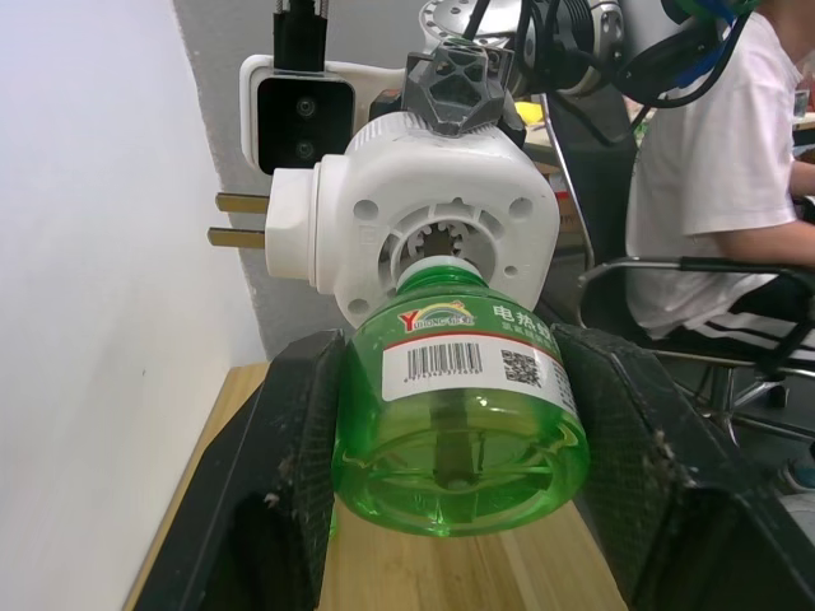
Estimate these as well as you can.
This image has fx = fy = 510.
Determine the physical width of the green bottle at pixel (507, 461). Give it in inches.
Approximately 1.4 inches.
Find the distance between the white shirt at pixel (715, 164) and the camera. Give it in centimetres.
Approximately 80.2 centimetres.
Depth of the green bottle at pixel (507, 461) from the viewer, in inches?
Approximately 3.0 inches.
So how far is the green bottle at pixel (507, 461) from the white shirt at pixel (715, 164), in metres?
Approximately 0.913 metres.
